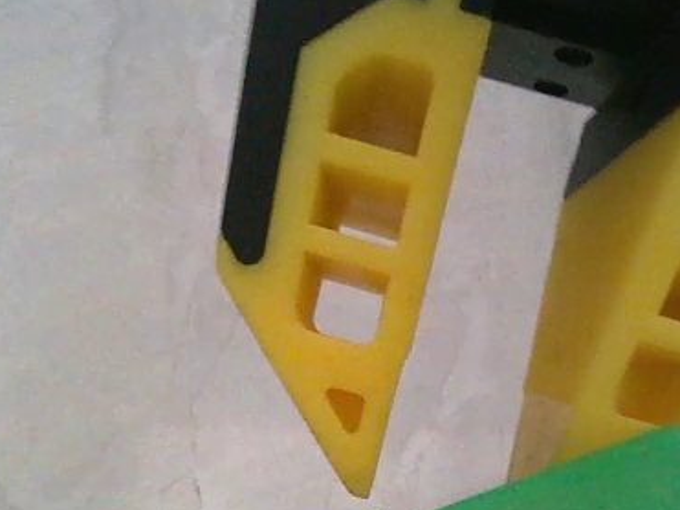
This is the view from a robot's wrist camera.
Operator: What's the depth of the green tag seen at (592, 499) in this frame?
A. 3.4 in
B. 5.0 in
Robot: A.
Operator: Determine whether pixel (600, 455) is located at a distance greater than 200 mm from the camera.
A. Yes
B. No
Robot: B.
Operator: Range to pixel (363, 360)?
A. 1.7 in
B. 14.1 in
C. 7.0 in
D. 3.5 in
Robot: D.
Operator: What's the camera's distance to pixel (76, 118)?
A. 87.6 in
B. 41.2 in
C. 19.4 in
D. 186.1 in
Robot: C.
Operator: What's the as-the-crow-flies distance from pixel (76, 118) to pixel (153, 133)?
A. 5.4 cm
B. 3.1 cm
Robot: A.
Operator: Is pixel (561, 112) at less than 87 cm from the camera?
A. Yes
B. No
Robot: A.
